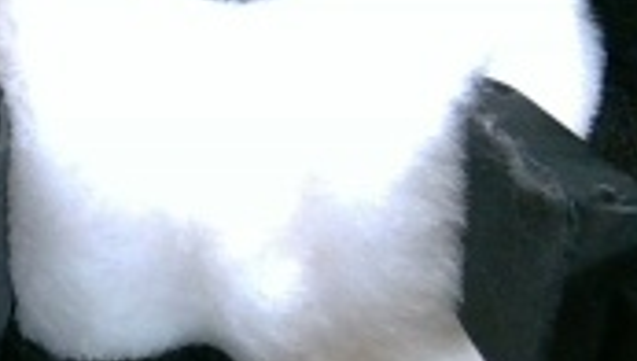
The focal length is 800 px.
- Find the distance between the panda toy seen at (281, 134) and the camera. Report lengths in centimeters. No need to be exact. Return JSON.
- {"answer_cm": 8}
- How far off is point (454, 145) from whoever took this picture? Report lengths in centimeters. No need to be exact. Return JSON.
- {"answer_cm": 8}
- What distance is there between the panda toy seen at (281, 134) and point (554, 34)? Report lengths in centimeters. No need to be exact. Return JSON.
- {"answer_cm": 3}
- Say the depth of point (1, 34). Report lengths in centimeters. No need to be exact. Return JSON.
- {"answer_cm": 7}
